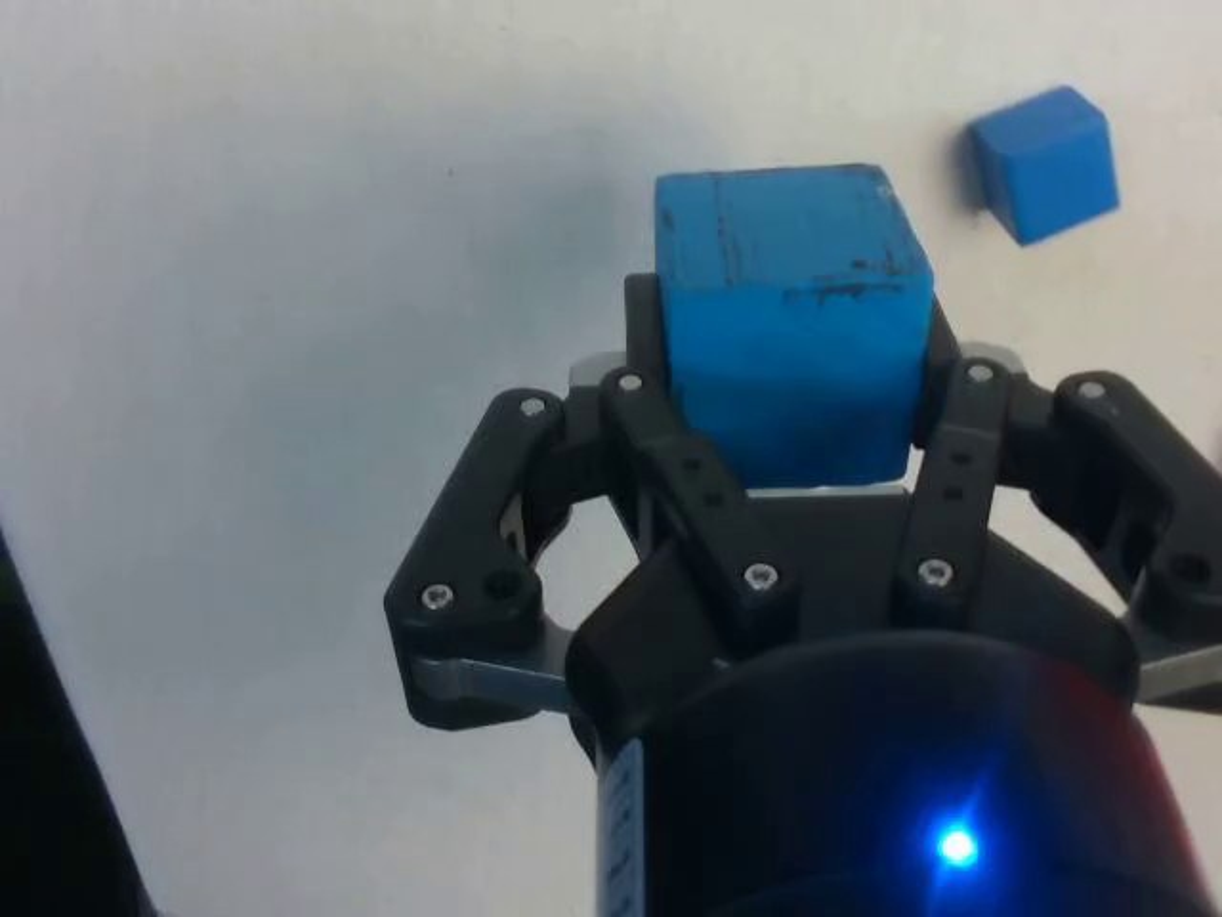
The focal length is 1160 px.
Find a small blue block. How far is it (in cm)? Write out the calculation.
Position in the image: (1045, 167)
Edges: (1023, 101), (1071, 225)
Span in the image = sqrt((1071 - 1023)^2 + (225 - 101)^2) = 133 px
Actual span: about 3.9 cm
Depth = focal length * actual span / span in the image = 1160 * 3.9 / 133 = 34.0 cm
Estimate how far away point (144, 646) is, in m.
0.459
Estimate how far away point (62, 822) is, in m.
0.520
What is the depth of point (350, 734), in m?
0.491
